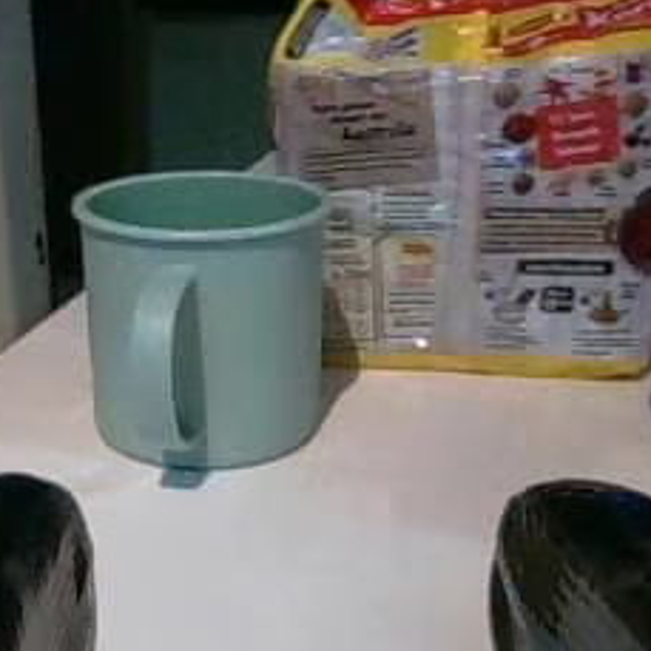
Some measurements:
45 mm wide hole, the pale green ceramic mug pass or not no
